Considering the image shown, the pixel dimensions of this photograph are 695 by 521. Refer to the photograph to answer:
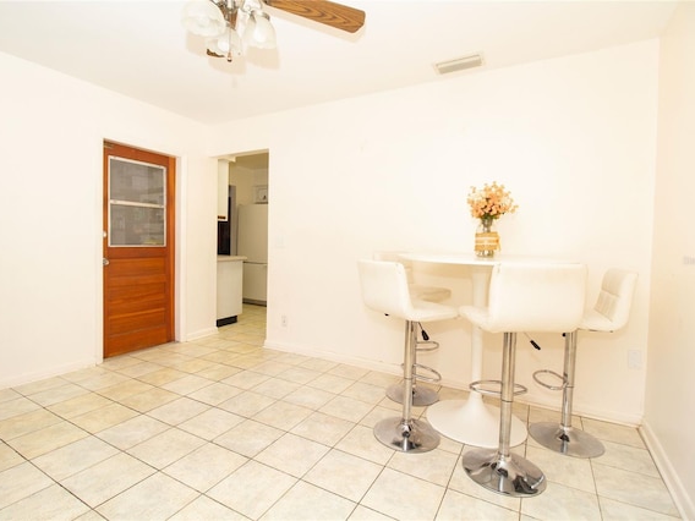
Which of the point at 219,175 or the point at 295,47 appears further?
the point at 219,175

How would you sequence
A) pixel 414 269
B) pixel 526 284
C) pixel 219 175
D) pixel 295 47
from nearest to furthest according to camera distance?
pixel 526 284
pixel 295 47
pixel 414 269
pixel 219 175

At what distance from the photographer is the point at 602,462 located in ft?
6.41

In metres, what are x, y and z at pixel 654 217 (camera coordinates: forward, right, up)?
(2.33, 1.97, 0.28)

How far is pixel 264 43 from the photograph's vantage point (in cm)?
164

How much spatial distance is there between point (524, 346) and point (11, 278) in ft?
12.8

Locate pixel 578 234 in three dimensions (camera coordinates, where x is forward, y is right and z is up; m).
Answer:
(2.51, 1.61, 0.18)

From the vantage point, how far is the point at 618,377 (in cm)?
245

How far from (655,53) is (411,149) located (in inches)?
64.4

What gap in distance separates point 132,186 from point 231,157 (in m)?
1.16

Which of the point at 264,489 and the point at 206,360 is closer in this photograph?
the point at 264,489

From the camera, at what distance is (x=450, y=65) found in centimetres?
268

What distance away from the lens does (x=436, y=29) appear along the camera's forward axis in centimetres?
226

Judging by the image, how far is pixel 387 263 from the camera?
189 centimetres

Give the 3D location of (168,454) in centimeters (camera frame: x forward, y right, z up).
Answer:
(186, -97, -105)

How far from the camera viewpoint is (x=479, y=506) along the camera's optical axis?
5.16ft

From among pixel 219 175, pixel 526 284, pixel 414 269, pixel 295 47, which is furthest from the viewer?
pixel 219 175

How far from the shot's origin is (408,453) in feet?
6.46

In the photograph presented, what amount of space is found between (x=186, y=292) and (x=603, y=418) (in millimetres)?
3915

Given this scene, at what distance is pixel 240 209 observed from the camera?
647 cm

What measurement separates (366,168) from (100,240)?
8.30ft

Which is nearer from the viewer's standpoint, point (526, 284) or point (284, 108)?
point (526, 284)

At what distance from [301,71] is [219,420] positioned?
2659 mm
